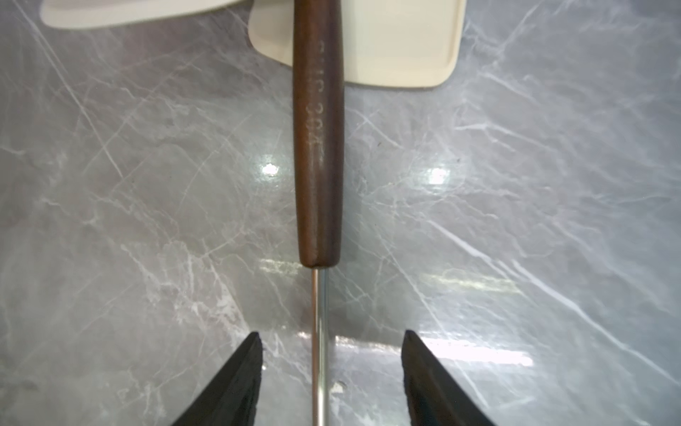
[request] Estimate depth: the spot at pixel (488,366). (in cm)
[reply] 11.1
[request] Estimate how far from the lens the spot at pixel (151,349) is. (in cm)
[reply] 13.4
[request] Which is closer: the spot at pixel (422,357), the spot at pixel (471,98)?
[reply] spot at pixel (422,357)
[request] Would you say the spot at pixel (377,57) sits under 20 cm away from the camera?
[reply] Yes
